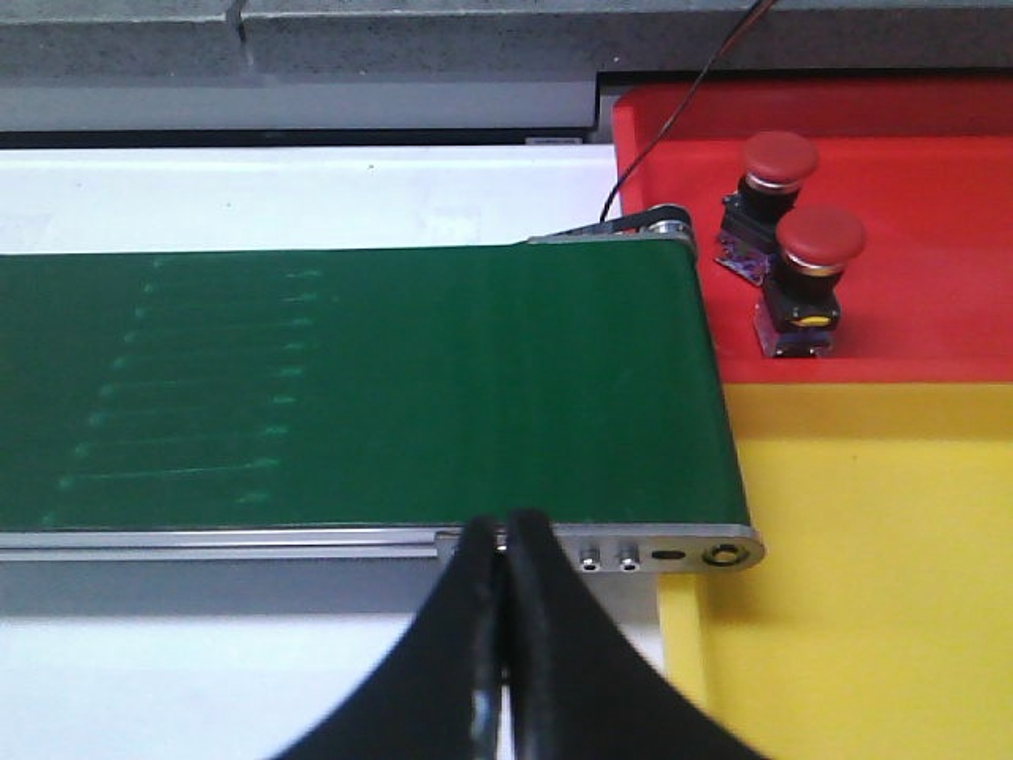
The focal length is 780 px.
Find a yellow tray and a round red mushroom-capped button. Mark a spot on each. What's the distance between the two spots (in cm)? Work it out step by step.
Yellow tray: pixel (863, 645), depth ≈ 30.6 cm
Round red mushroom-capped button: pixel (779, 157), depth ≈ 39.2 cm
Gap across the image ≈ 21.3 cm
Depth gap = 39.2 - 30.6 = 8.6 cm
Straight-line distance = √(gap across the image² + depth gap²) = √(21.3² + 8.6²) = 23.0 cm
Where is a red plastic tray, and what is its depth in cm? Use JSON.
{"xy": [915, 151], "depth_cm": 51.4}
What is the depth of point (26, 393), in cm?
32.2
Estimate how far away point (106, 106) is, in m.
0.544
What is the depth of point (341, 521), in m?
0.279
